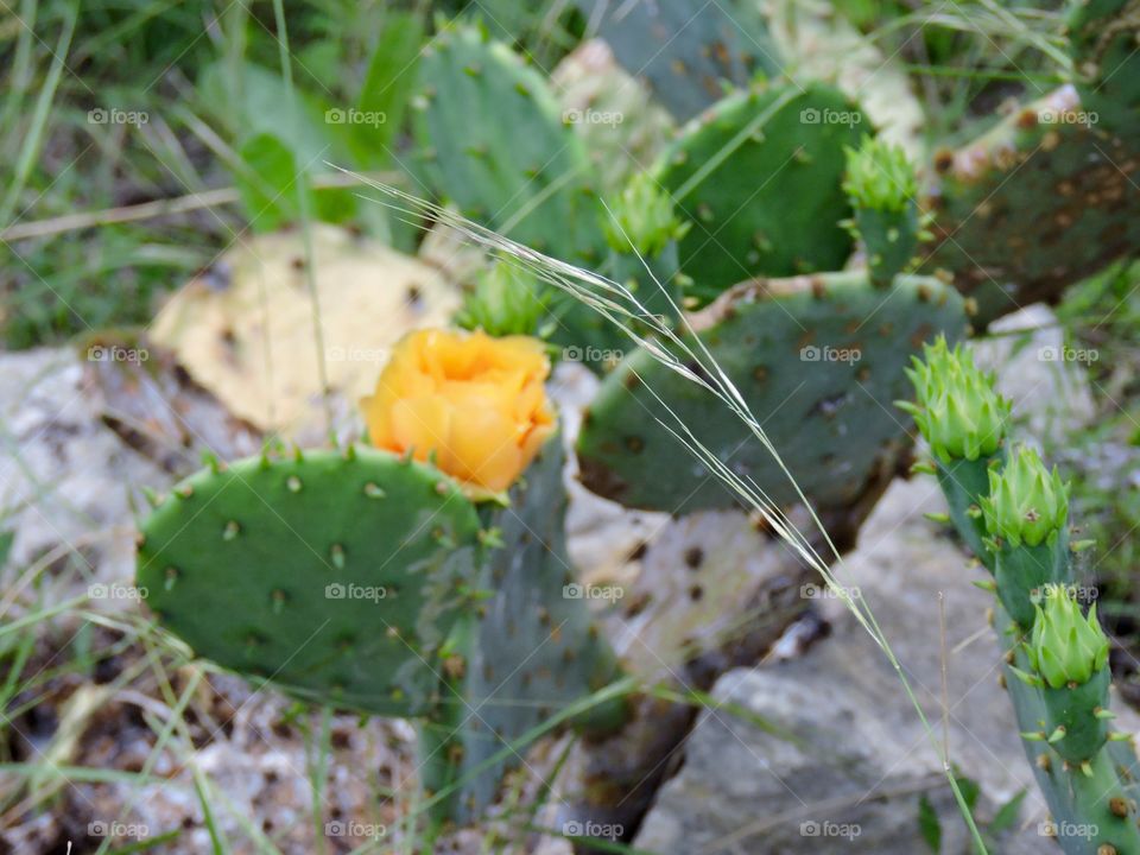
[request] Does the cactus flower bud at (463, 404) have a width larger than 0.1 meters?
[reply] No
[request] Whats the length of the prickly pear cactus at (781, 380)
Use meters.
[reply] 0.153 meters
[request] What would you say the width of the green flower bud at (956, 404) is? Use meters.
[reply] 0.026 meters
